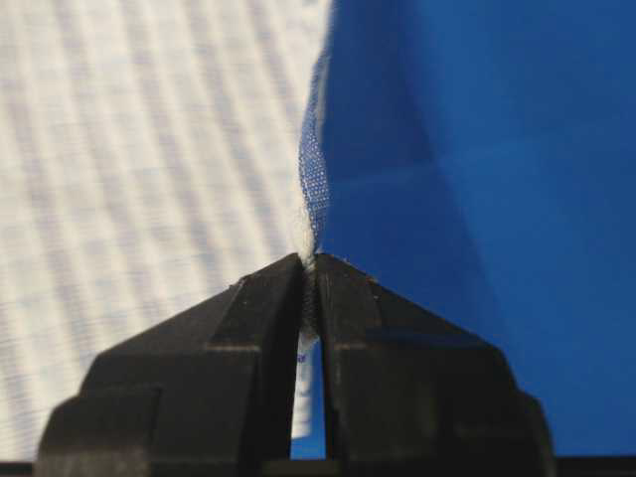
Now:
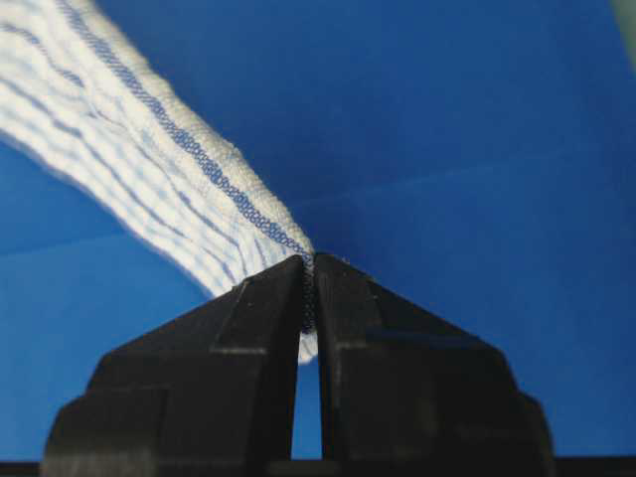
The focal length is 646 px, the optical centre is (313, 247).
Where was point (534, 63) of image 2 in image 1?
[576, 23]
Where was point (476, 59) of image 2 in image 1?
[509, 21]
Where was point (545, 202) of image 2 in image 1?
[607, 181]
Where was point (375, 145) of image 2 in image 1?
[399, 121]
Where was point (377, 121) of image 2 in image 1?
[399, 94]
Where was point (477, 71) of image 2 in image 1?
[512, 34]
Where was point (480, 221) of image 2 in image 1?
[533, 205]
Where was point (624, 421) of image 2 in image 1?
out of view
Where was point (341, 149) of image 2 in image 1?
[359, 127]
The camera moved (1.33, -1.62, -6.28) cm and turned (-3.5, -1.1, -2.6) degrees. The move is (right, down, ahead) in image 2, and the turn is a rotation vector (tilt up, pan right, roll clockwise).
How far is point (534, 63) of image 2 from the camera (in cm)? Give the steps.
Same point in image 1: (576, 23)
Lens distortion: small
With the camera's turn undone = (576, 23) rotated by (3.5, 1.1, 2.6) degrees = (608, -11)
Disparity in x = 608 - 534 = 74 px
Pixels from centre = 608 - 313 = 295 px
Depth = (focal length × move right - pixels from centre × move ahead) / disparity = (646 × 1.33 - 295 × (-6.28)) / 74 = (859.18 - (-1852.6)) / 74 = 2711.78 / 74 = 36.6 cm
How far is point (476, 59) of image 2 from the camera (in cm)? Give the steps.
Same point in image 1: (509, 21)
Lens distortion: small
With the camera's turn undone = (509, 21) rotated by (3.5, 1.1, 2.6) degrees = (539, -16)
Disparity in y = -16 - 59 = -75 px
Pixels from centre = -16 - 247 = -263 px
Depth = (focal length × move down - pixels from centre × move ahead) / disparity = (646 × (-1.62) - (-263) × (-6.28)) / (-75) = (-1046.52 - 1651.64) / (-75) = -2698.16 / (-75) = 36.0 cm
